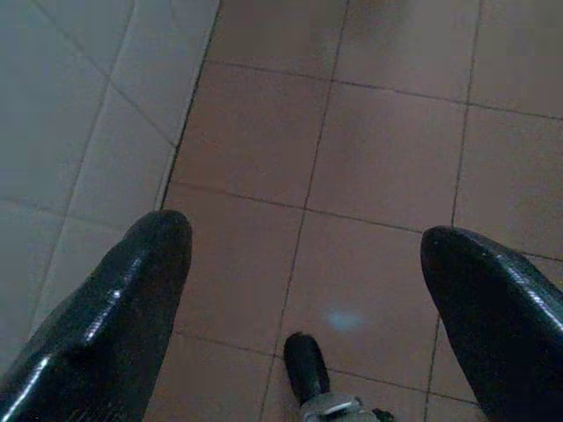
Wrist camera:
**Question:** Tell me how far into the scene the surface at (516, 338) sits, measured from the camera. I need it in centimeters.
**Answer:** Roughly 6.5cm.

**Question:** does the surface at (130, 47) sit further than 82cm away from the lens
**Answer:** No.

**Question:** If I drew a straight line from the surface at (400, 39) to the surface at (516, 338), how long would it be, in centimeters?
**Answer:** Roughly 85.8cm.

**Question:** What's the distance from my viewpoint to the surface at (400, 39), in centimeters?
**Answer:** Roughly 79.1cm.

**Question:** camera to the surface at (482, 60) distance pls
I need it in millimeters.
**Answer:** Roughly 777mm.

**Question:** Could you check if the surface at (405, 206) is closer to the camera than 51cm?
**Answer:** No.

